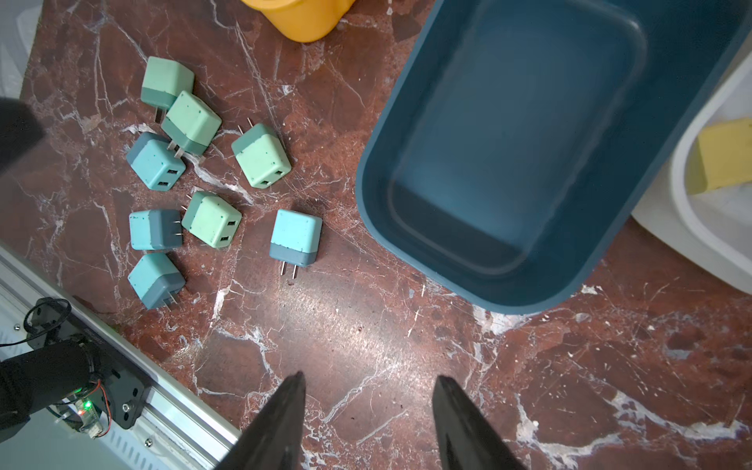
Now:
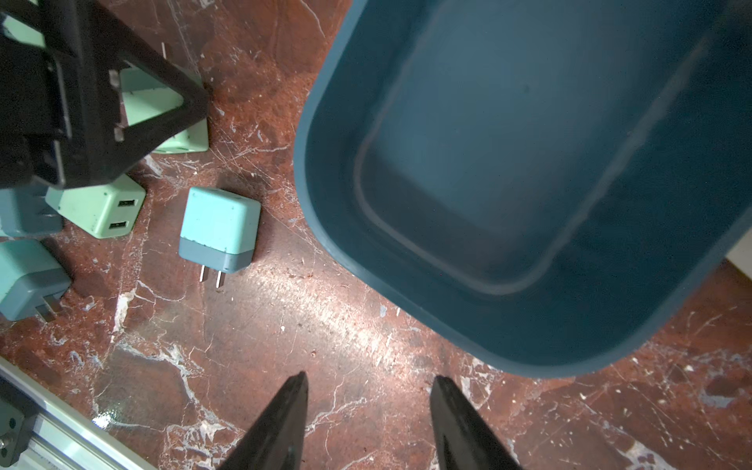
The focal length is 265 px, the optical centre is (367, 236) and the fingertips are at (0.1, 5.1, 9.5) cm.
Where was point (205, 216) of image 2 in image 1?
[288, 227]
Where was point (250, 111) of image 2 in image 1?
[315, 158]
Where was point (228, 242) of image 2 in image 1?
[303, 244]
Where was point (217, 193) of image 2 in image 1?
[296, 212]
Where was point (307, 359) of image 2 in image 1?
[355, 333]
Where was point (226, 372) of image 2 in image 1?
[294, 347]
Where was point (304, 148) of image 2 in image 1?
[362, 174]
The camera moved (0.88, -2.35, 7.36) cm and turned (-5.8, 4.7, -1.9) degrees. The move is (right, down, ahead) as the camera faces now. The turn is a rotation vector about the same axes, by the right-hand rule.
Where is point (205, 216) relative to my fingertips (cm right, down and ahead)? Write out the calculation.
In image 1: (288, 227)
Lens distortion: small
With the camera's turn undone = (288, 227) rotated by (5.8, -4.7, 1.9) degrees = (264, 196)
Parallax in x = 264 - 205 = 59 px
Pixels from centre = 264 - 367 = -103 px
Depth = (focal length * move right - pixels from centre * move ahead) / parallax = (265 * 0.88 - (-103) * 7.36) / 59 = (233.2 - (-758.08)) / 59 = 991.28 / 59 = 16.8 cm
Right of the camera = (x - centre x) * depth / focal length = (205 - 367) * 16.8 / 265 = -10.3 cm
Down from the camera = (y - centre y) * depth / focal length = (216 - 236) * 16.8 / 265 = -1.3 cm
Offset = (right, down, depth) - fingertips = (-10.3, -1.3, 16.8) - (0.1, 5.1, 9.5) = (-10.4, -6.4, 7.3) cm
Would the fingertips close on that exact spot? no
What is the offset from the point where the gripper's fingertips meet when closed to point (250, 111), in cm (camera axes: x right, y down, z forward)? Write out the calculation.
In image 1: (315, 158)
Lens distortion: small
With the camera's turn undone = (315, 158) rotated by (5.8, -4.7, 1.9) degrees = (293, 124)
Parallax in x = 293 - 250 = 43 px
Pixels from centre = 293 - 367 = -74 px
Depth = (focal length * move right - pixels from centre * move ahead) / parallax = (265 * 0.88 - (-74) * 7.36) / 43 = (233.2 - (-544.64)) / 43 = 777.84 / 43 = 18.1 cm
Right of the camera ≈ -8.0 cm
Down from the camera ≈ -8.0 cm
Offset = (right, down, depth) - fingertips = (-8.0, -8.0, 18.1) - (0.1, 5.1, 9.5) = (-8.1, -13.1, 8.6) cm
Would the fingertips close on that exact spot? no
